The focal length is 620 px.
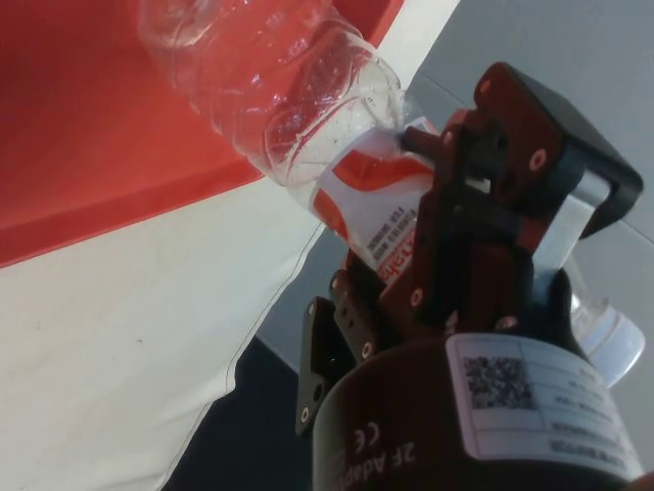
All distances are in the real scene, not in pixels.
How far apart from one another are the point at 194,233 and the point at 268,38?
24.1 cm

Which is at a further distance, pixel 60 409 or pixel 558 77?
pixel 558 77

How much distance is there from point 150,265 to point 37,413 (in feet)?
0.451

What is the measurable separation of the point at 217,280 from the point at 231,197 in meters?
0.124

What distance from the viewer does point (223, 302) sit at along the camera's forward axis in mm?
617

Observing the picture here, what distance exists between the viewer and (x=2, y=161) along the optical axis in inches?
9.68

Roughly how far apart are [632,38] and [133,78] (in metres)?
0.785

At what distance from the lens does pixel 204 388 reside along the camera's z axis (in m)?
0.806

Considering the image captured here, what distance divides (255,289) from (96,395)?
0.694 feet

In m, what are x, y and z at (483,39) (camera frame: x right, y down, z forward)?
(0.231, -0.323, 0.931)

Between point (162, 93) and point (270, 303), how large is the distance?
19.56 inches

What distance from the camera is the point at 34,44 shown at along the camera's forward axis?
219 mm

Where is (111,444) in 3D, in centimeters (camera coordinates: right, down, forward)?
(-22.4, 19.4, 64.9)

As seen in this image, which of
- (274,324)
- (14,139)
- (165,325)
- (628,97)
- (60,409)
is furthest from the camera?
(274,324)

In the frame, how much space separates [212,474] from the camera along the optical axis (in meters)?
1.033

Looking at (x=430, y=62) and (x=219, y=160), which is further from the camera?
(x=430, y=62)

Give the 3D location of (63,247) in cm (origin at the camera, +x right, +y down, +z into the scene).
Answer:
(-12.7, -0.5, 30.0)

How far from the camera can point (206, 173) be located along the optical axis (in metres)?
0.387

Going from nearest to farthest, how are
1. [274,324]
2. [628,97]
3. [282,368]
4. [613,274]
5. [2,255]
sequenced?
1. [2,255]
2. [628,97]
3. [613,274]
4. [282,368]
5. [274,324]

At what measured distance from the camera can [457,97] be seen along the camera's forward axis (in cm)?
98.0

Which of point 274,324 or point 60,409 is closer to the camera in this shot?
point 60,409

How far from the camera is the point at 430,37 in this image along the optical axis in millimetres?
572

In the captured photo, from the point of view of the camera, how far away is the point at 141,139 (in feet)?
1.012
